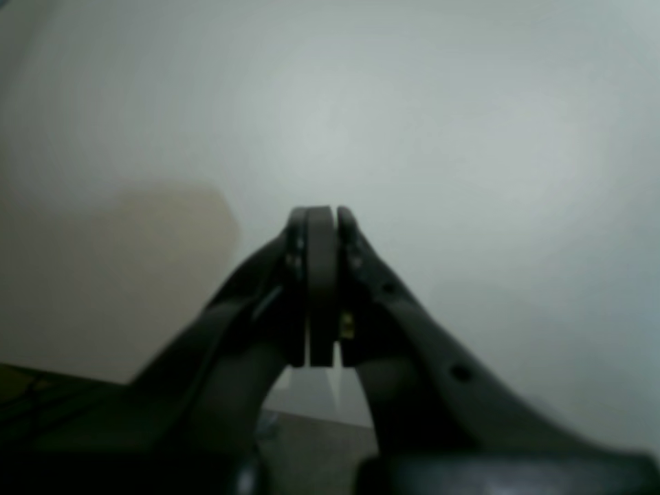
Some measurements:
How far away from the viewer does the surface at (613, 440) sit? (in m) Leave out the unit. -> 0.135
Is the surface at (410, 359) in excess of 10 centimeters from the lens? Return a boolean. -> false
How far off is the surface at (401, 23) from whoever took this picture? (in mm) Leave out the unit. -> 164
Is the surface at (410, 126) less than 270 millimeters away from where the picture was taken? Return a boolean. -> true
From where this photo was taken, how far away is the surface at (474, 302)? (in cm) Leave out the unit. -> 15.0
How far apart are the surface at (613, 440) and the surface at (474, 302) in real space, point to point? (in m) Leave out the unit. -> 0.067
